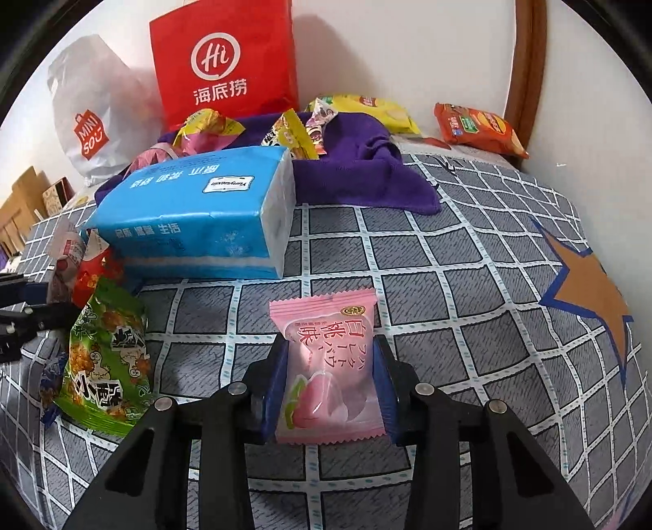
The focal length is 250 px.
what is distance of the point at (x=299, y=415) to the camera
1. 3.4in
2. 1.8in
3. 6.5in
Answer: 1
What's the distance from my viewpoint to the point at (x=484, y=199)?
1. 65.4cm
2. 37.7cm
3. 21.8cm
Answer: 3
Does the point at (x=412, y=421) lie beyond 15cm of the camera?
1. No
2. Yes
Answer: 1
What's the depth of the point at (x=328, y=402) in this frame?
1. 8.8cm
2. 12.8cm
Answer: 1
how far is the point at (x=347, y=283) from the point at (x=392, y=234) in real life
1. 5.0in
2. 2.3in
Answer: 2
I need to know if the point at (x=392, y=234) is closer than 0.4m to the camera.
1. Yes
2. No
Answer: 1
